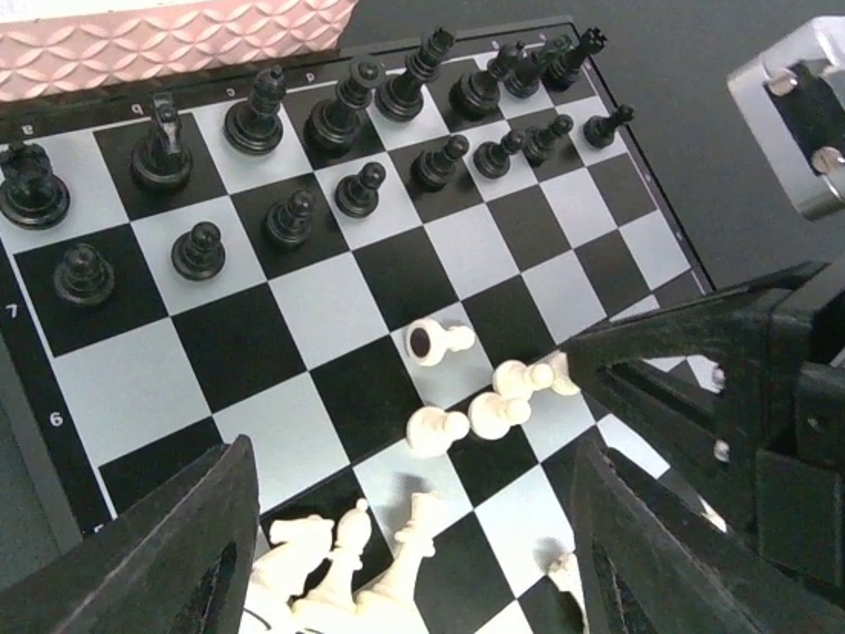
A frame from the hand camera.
Compared with the fingertips, the rook at pixel (32,196) sits off to the side by 10 centimetres left.
Relative to my fingers, the black-and-grey checkered board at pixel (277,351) is on my left.
The remaining forward travel before the fingers are even with the black-and-grey checkered board is 9 centimetres.
The fingertips would draw level with the rook at pixel (32,196) after a forward move of 8 centimetres.
